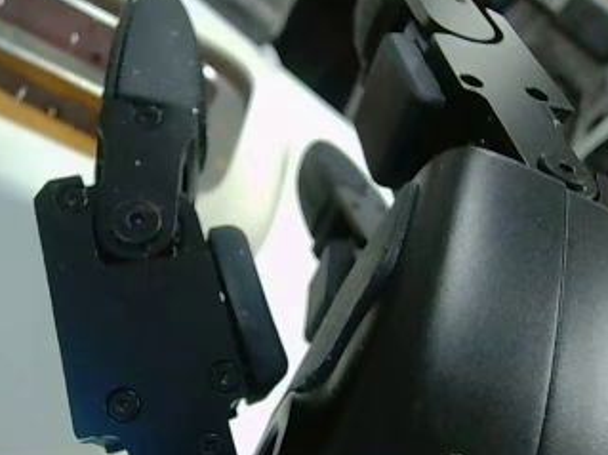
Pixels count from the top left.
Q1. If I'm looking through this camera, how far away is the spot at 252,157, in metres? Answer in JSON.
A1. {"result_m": 0.176}

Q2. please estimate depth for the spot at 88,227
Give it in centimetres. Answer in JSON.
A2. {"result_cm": 7.7}

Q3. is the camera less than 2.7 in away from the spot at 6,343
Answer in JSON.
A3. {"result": false}

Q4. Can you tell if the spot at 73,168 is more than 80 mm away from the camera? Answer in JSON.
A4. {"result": true}

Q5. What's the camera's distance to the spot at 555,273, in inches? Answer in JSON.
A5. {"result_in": 2.7}

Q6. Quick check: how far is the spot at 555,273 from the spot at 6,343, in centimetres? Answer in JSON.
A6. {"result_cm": 15.4}

